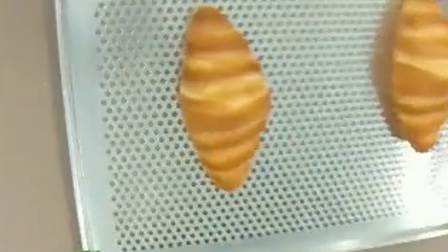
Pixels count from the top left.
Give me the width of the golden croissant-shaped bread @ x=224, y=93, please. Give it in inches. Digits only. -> 2.7
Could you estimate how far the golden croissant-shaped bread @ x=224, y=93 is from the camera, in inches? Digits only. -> 14.7
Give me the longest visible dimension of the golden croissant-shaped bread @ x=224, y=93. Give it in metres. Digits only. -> 0.137
